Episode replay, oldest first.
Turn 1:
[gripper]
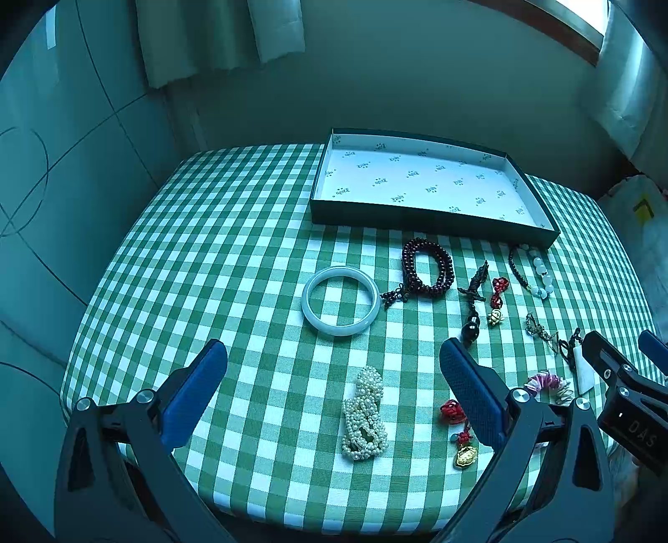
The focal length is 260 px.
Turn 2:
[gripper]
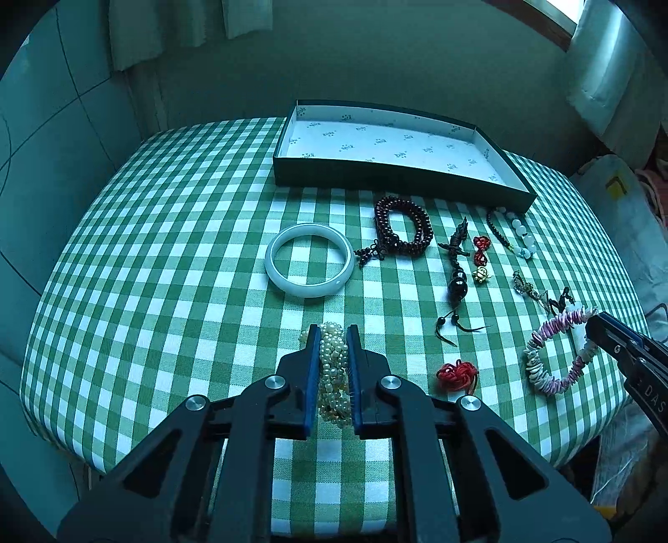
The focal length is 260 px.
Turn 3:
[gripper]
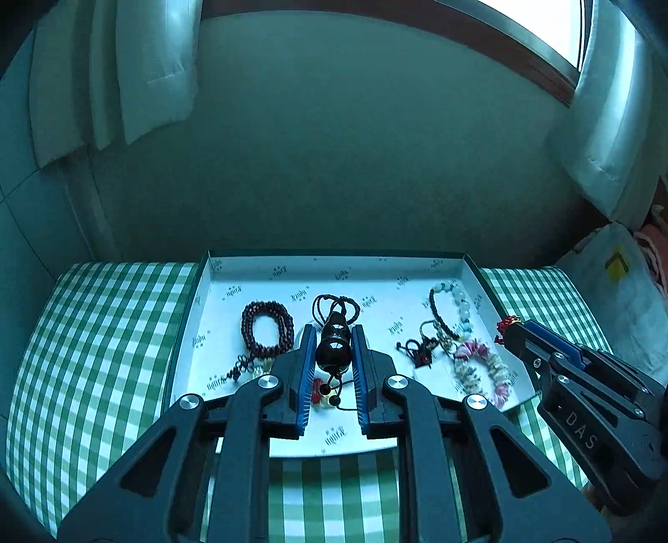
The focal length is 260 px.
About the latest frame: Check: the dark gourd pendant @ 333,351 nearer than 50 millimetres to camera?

Nope

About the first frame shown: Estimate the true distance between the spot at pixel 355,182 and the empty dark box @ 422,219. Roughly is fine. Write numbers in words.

One hundred nineteen millimetres

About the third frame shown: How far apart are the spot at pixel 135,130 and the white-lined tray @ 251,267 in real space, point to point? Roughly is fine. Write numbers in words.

Two hundred forty-two millimetres

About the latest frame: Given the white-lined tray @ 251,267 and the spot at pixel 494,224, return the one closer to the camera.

The white-lined tray @ 251,267

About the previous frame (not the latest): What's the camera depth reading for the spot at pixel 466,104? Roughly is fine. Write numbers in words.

Five hundred twenty millimetres

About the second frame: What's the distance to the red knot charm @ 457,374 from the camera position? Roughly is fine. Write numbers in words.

One hundred forty-two millimetres

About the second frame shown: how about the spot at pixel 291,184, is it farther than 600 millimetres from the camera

Nope

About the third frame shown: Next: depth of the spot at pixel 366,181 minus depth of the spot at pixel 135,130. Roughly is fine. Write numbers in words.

Two hundred seventy-eight millimetres

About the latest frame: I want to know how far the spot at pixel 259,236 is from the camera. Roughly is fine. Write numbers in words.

Five hundred sixty-six millimetres

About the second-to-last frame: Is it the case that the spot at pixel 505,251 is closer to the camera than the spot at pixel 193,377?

Nope

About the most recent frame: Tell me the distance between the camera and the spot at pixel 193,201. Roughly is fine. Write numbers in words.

Four hundred eighty-four millimetres

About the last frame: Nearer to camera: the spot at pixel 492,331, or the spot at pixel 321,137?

The spot at pixel 492,331

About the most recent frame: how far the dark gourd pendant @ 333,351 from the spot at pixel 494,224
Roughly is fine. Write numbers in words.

Six hundred forty millimetres

